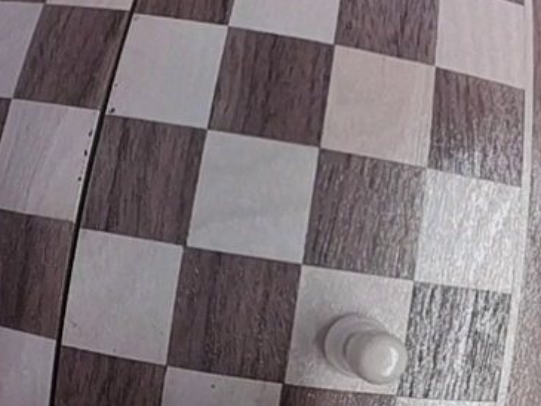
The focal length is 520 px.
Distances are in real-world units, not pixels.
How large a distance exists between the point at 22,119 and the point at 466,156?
123mm

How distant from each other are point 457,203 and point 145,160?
0.084 metres

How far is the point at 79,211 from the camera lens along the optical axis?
0.130m

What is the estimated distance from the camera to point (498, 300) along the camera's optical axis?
0.434 feet

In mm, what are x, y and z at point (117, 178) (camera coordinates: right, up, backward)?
(-40, 6, -132)

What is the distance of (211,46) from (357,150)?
1.93 inches

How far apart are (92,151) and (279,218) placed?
0.052 m

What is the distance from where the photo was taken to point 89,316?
12.6 centimetres

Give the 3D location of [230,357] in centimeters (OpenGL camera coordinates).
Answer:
(-1.0, -3.8, -12.6)

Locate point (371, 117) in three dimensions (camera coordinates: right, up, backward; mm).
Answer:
(27, 23, -138)

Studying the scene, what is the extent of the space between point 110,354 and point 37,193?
0.046 metres

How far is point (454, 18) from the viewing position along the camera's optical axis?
0.475ft

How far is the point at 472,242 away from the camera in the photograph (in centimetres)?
13.4

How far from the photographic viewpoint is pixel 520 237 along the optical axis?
0.444 ft

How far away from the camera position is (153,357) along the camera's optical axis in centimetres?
12.5

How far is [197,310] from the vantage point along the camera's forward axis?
0.128 metres

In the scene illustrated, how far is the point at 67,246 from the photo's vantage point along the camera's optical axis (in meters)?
0.129

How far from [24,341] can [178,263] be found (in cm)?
4.7
